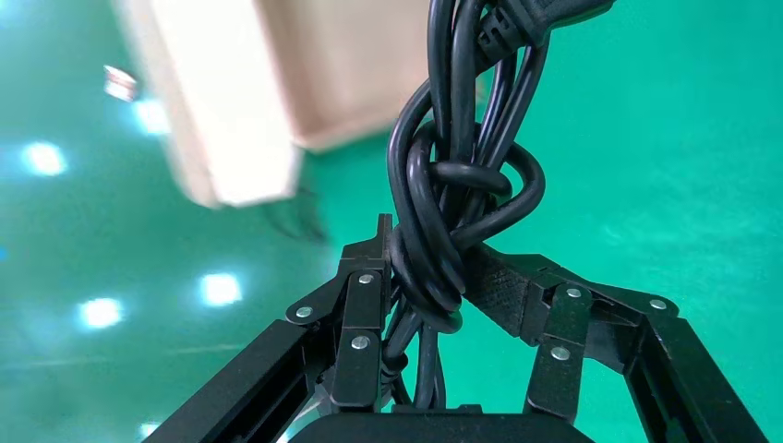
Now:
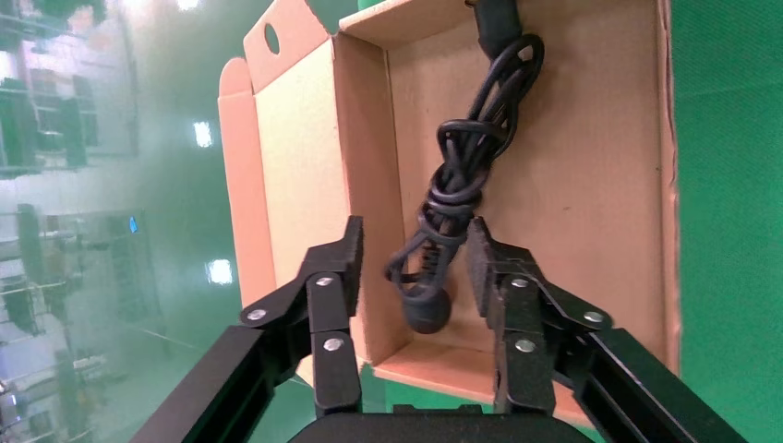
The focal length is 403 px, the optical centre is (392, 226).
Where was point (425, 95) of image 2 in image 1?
out of view
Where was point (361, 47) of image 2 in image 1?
out of view
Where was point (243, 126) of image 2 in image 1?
[143, 22]
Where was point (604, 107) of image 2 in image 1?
out of view
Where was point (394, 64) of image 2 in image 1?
out of view
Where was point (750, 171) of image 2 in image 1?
out of view
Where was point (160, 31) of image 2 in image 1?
out of view
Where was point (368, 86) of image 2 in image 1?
out of view
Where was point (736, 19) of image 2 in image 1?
out of view
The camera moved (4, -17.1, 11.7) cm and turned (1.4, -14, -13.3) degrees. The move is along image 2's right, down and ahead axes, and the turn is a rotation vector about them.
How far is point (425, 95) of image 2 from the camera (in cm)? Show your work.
In image 1: out of view, so can't triangulate
Depth by eye ≈ 28.8 cm
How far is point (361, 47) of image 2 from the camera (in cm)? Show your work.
In image 1: out of view, so can't triangulate
Depth by eye ≈ 28.2 cm
